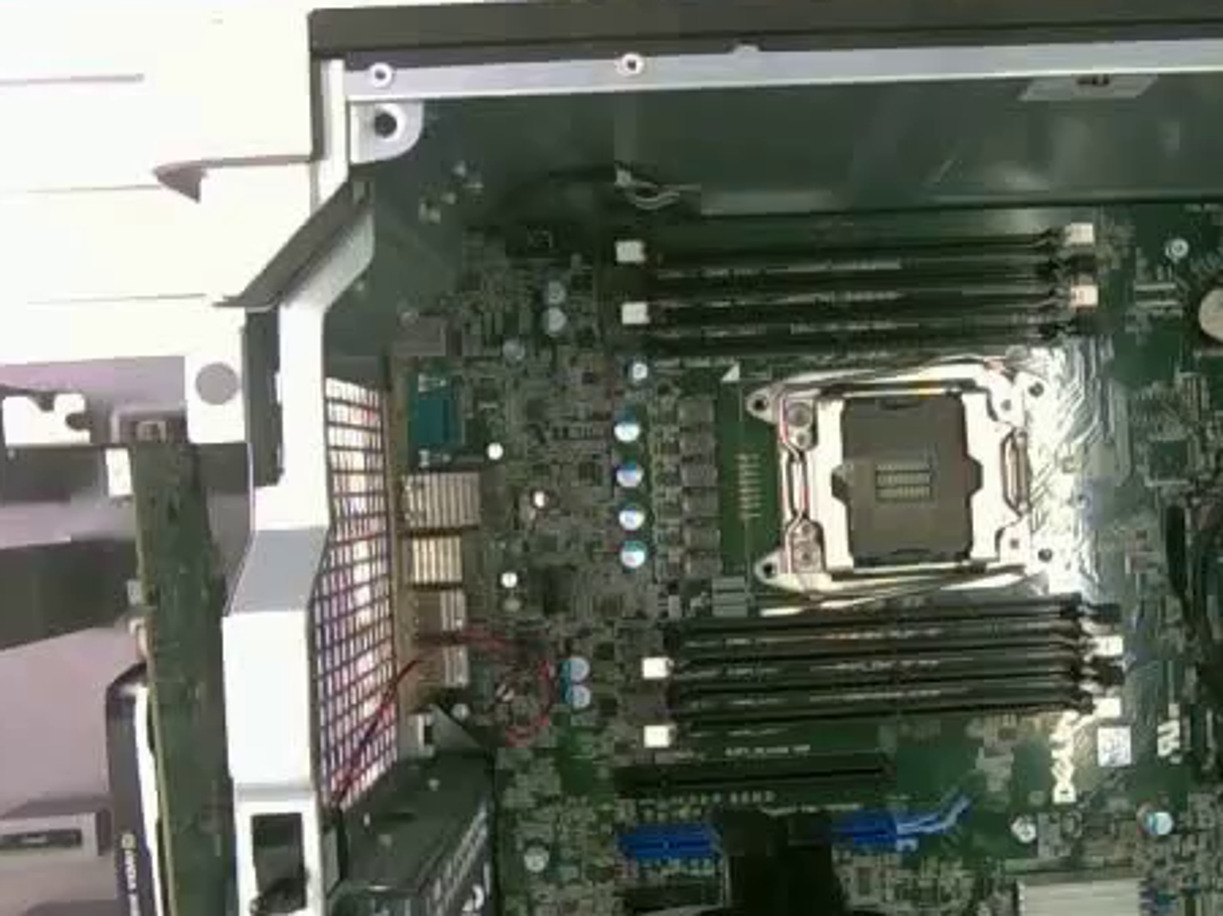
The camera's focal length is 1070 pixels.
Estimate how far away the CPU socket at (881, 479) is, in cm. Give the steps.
Physical size ≈ 8.4 cm
Edges: (781, 489), (1027, 466)
Size in the image = sqrt((1027 - 781)^2 + (489 - 466)^2) = 247 px
Depth = focal length * physical size / size in the image = 1070 * 8.4 / 247 = 36.4 cm
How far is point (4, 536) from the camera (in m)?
0.365
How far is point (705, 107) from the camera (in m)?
0.233
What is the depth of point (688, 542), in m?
0.358
